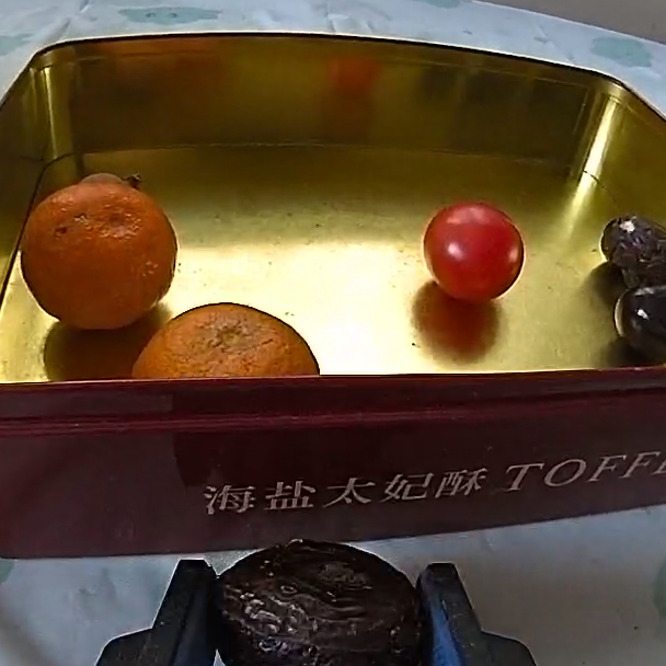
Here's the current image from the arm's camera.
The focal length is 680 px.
Measure the width of the cherry tomato at column 471, row 238 from the image. Give it in millimetres. approx. 29 mm
Guess how far the wrinkled dark fruit at column 319, row 623 is from the lens. Give it in millimetres. approx. 103 mm
Give the depth of the orange at column 100, row 248 relative to the camera. Give it in millimetres. approx. 156 mm
Measure the orange at column 100, row 248 to the wrinkled dark fruit at column 319, row 623, straight line. Give it in millimetres. approx. 105 mm
